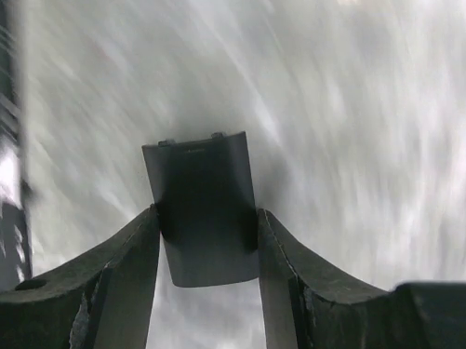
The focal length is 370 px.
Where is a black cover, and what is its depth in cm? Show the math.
Position in the image: (200, 179)
Endpoints: (160, 218), (254, 203)
Span in pixels = √((254 − 160)² + (218 − 203)²) = 95 px
Actual span ≈ 3.6 cm
Depth = focal length × actual span ÷ span in pixels = 370 × 3.6 ÷ 95 = 14.0 cm
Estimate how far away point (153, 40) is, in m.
0.12
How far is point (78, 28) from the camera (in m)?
0.12
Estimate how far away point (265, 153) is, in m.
0.14
